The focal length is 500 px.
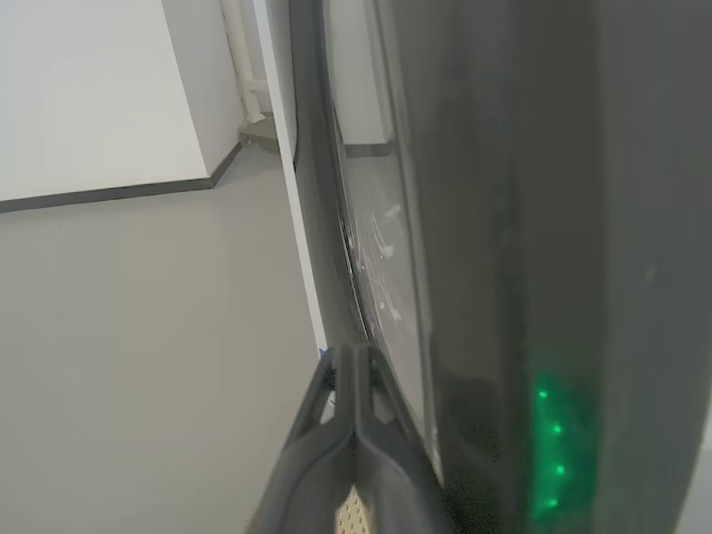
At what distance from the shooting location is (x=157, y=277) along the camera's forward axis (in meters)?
1.132

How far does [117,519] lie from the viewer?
1.893 ft

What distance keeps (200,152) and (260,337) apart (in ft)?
3.319

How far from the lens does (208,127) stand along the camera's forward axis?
171.6 cm

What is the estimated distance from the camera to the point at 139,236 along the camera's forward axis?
1.348 metres

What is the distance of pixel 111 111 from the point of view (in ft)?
4.975

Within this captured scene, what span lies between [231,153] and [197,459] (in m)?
1.437

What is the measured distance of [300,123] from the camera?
0.432m

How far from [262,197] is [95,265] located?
52.8 cm

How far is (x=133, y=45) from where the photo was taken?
1444mm

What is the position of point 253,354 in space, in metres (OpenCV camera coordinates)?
(-0.181, 0.155, 0.853)

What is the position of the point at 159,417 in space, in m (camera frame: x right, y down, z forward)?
(-0.302, 0.232, 0.732)

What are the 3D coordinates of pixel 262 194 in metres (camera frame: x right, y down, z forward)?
(-0.296, -0.227, 1.537)

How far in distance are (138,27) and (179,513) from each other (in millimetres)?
1373

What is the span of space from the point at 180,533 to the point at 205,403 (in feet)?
0.727

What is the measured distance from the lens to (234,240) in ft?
4.138

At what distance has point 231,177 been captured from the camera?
68.37 inches
